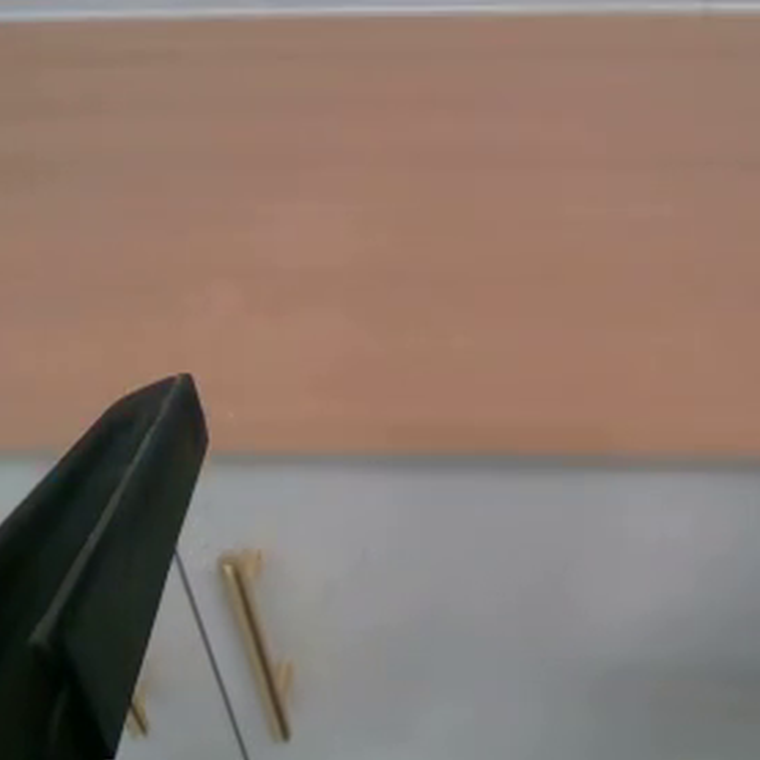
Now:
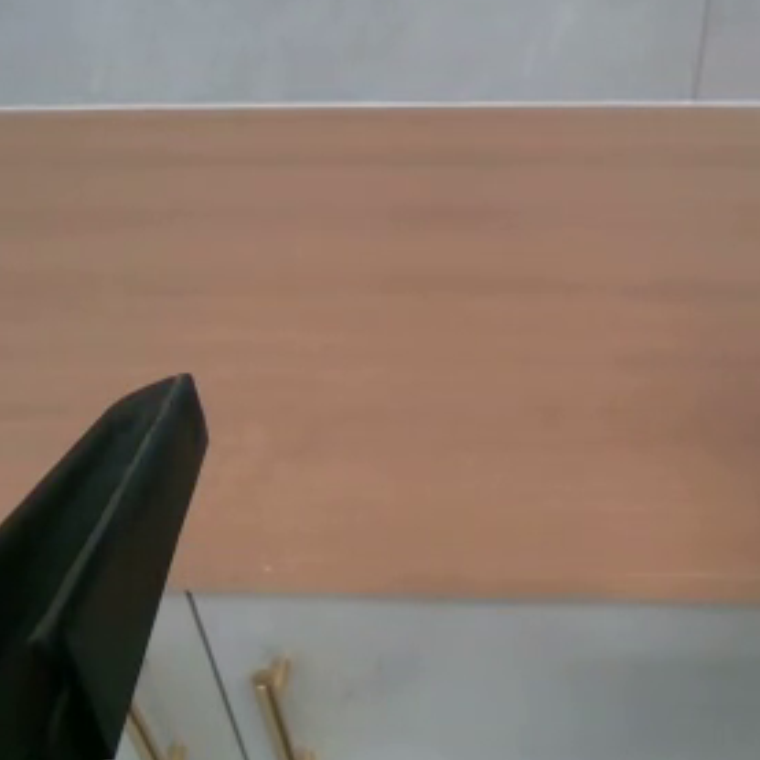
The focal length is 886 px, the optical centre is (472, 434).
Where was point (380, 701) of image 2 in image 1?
[364, 595]
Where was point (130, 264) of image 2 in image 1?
[96, 148]
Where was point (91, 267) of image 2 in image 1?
[55, 150]
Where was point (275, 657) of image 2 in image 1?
[246, 548]
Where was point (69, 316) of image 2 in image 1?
[27, 193]
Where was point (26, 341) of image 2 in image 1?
out of view
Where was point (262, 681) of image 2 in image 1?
[229, 563]
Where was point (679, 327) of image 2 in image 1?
[696, 197]
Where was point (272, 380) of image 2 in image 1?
[246, 246]
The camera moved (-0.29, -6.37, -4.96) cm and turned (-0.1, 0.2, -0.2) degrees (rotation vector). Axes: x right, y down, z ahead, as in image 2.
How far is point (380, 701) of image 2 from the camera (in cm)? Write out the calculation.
Match in image 1: (364, 595)
Lens distortion: small
Without the rotation = (364, 595) rotated by (0.1, -0.2, 0.2) degrees = (360, 593)
Shift in y = 593 − 701 = -108 px
Pixels from centre = 593 − 434 = 159 px
Depth = (focal length × move down − pixels from centre × move ahead) ÷ shift = (886 × (-6.37) − 159 × (-4.96)) ÷ (-108) = (-5643.82 − (-788.64)) ÷ (-108) = -4855.18 ÷ (-108) = 45.0 cm
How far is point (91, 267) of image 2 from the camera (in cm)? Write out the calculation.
Match in image 1: (55, 150)
Lens distortion: small
Without the rotation = (55, 150) rotated by (0.1, -0.2, 0.2) degrees = (52, 146)
Shift in y = 146 − 267 = -121 px
Pixels from centre = 146 − 434 = -288 px
Depth = (focal length × move down − pixels from centre × move ahead) ÷ shift = (886 × (-6.37) − (-288) × (-4.96)) ÷ (-121) = (-5643.82 − 1428.48) ÷ (-121) = -7072.3 ÷ (-121) = 58.4 cm
